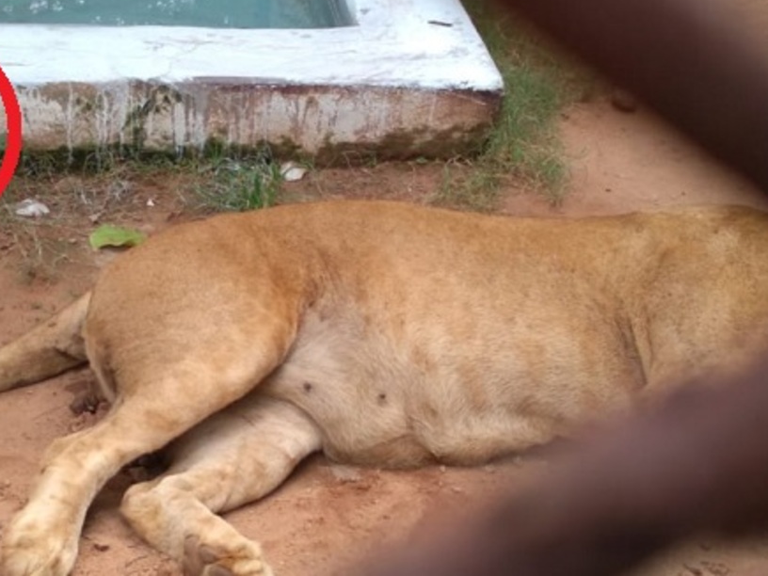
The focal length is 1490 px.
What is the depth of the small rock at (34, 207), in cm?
525.0
